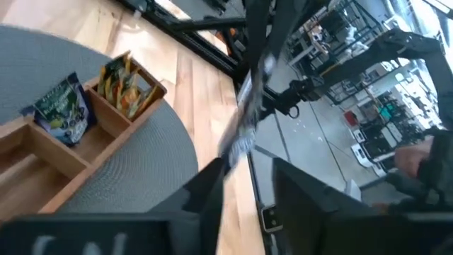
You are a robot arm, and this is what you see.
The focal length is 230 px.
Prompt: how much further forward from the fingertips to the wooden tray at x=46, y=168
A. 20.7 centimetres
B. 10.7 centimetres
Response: B

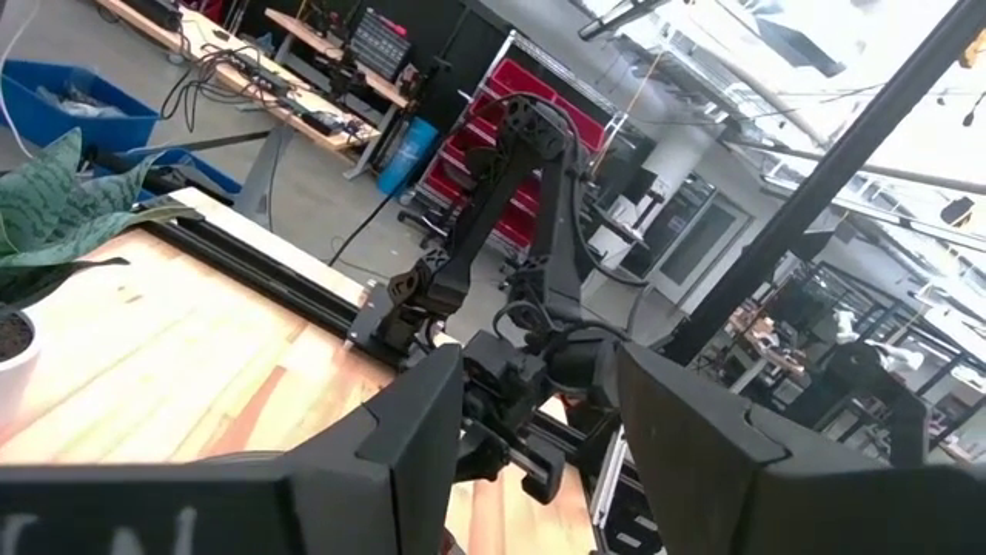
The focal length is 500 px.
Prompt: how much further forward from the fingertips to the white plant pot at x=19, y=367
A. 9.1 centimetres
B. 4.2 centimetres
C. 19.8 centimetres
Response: C

